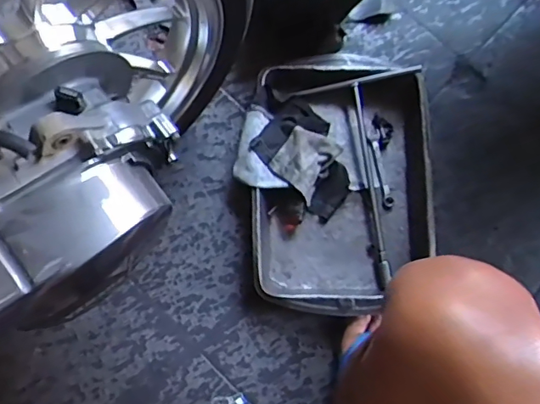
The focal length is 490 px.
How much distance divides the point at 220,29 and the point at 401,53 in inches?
13.72

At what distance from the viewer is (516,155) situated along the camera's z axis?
66.7 cm

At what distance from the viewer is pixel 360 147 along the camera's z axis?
0.734 m

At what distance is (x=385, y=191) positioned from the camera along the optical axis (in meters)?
0.720

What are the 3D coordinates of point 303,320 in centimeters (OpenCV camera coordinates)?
(4.7, 16.6, 69.3)

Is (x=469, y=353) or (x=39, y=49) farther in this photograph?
(x=39, y=49)

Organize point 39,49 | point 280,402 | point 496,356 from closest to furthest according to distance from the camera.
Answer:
1. point 496,356
2. point 39,49
3. point 280,402

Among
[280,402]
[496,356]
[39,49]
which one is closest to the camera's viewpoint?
[496,356]

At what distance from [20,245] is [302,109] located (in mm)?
458

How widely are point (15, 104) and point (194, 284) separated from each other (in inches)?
14.13

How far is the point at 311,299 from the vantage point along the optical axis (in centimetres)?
65.2

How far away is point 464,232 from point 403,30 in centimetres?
33.6

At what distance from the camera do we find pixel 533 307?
294 mm

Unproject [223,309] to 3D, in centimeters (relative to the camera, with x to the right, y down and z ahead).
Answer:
(-6.5, 15.1, 69.3)

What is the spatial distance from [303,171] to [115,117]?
1.014ft

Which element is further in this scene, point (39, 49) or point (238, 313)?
point (238, 313)

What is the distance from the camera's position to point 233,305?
2.274 ft

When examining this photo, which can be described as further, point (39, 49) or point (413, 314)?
point (39, 49)

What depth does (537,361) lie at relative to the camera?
0.278 metres

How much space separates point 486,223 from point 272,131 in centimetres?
33.4

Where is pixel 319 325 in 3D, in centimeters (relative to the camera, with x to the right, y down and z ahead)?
(6.9, 17.2, 68.8)

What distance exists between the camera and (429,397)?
0.917 feet

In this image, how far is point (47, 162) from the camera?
0.401 m
